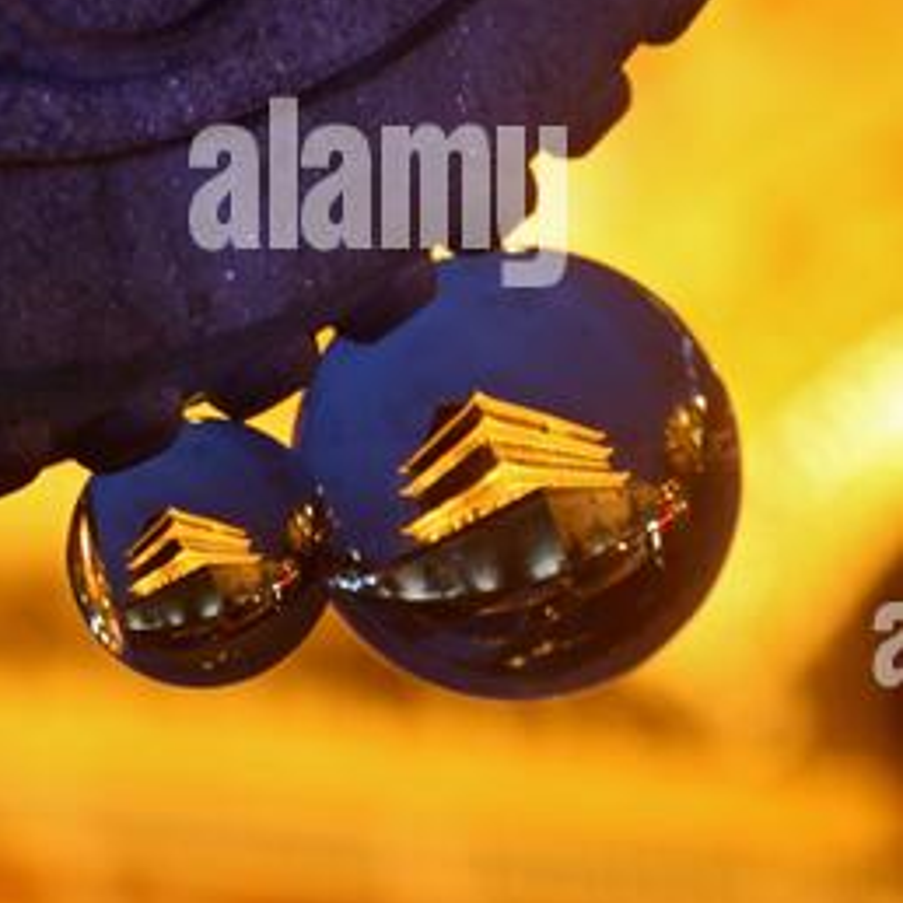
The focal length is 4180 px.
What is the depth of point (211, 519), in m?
0.770
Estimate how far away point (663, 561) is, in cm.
76.0
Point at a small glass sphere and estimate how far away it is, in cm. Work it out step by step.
Location: (523, 481)
Edge pixels: (369, 638), (677, 320)
Apparent span = √((677 − 369)² + (638 − 320)²) = 443 px
True span ≈ 8.0 cm
Distance from the camera = focal length × true span / apparent span = 4180 × 8.0 / 443 = 75.5 cm
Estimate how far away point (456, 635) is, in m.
0.767
